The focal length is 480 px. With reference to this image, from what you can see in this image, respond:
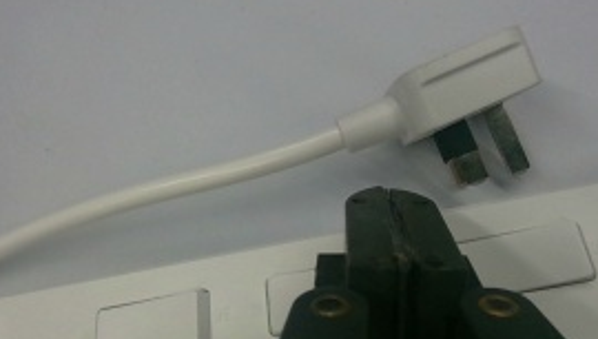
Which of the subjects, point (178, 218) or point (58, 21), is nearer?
point (178, 218)

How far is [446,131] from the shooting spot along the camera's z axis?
126mm

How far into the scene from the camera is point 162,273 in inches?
4.85

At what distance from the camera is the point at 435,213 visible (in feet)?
0.28

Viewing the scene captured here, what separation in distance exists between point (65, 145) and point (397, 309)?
0.501ft

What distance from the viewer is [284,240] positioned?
0.15m

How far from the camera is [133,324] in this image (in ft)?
0.39

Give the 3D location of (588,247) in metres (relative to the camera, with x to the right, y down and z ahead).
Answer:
(0.064, 0.017, 0.099)

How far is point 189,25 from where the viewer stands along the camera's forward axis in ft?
0.64

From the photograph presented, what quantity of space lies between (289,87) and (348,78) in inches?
0.83

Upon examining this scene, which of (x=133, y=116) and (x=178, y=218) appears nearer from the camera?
(x=178, y=218)

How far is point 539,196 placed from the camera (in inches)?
4.21

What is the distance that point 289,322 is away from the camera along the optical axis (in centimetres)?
6.5

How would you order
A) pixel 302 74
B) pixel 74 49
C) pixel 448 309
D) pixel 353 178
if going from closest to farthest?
1. pixel 448 309
2. pixel 353 178
3. pixel 302 74
4. pixel 74 49

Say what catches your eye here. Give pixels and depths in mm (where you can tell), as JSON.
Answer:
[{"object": "white power strip", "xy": [495, 269], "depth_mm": 102}, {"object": "white cable", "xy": [131, 196]}]

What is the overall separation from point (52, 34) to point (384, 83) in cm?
14.3

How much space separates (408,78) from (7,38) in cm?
18.4

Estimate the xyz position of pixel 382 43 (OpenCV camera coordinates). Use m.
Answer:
(0.029, -0.044, 0.169)
